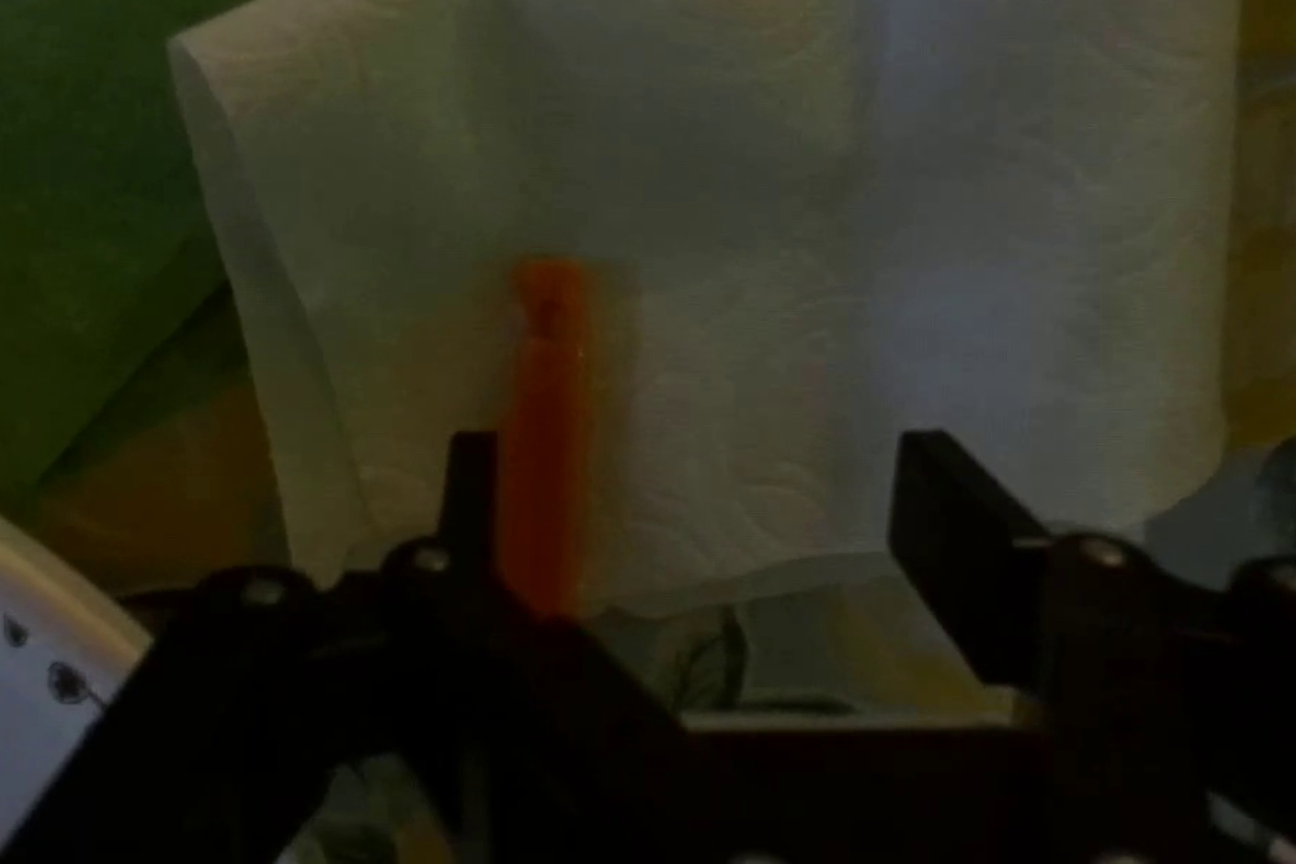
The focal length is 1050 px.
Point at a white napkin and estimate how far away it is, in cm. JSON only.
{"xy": [736, 123], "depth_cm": 17.7}
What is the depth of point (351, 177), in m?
0.165
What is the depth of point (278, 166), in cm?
16.0
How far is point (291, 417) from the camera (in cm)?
19.0
